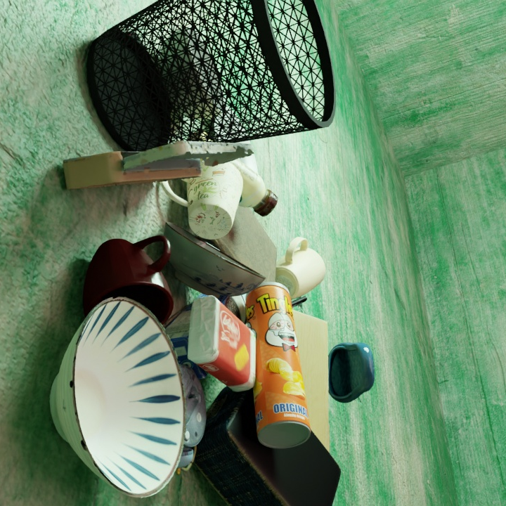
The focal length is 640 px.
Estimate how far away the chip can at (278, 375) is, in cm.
81.3
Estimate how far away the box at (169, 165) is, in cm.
73.5
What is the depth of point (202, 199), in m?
0.847
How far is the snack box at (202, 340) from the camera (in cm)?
83.7
